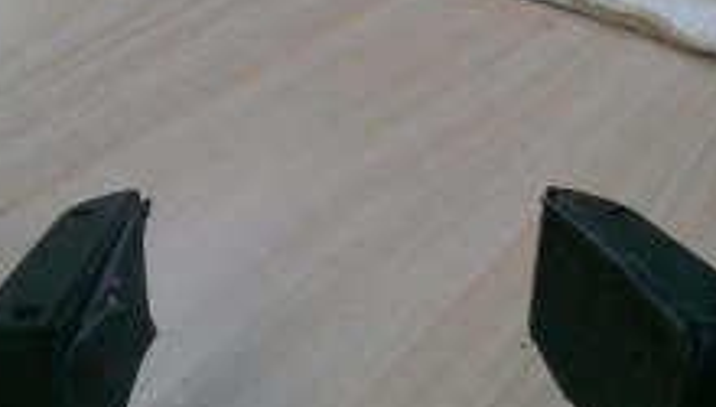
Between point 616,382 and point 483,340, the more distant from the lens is point 483,340.
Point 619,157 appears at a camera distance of 228mm.
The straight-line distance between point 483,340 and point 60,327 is 127mm.
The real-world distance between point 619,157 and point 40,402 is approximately 200mm.
